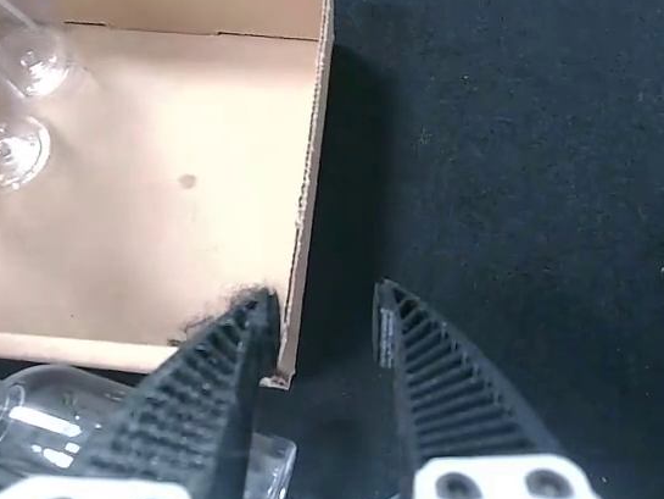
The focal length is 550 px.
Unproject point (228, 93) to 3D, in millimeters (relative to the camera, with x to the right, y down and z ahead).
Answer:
(-45, -67, 238)

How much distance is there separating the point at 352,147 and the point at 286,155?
28 mm

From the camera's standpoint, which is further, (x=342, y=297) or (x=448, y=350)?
(x=342, y=297)

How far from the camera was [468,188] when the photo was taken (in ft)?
0.725

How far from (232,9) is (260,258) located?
10.7cm

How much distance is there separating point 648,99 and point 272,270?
17.2 centimetres

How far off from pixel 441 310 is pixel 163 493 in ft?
0.475

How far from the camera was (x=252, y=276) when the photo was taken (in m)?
0.213

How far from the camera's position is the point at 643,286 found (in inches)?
8.13

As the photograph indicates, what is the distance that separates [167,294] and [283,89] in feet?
0.325

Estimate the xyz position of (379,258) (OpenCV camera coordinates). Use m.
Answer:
(0.018, 0.003, 0.213)

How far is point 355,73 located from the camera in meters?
0.239

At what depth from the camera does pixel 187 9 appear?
23.5 centimetres

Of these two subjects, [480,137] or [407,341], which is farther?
[480,137]

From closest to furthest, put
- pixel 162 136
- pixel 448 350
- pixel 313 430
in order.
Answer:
pixel 448 350 → pixel 313 430 → pixel 162 136

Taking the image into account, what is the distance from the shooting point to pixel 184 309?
21.0 cm

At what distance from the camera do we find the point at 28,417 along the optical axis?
16.8 cm

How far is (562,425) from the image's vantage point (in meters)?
0.193

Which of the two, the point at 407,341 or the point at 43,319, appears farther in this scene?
the point at 43,319

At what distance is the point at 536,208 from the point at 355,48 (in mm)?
105

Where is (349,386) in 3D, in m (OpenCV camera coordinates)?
(0.006, 0.049, 0.200)

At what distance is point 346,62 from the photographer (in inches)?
9.49

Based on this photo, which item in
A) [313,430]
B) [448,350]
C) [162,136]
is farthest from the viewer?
[162,136]
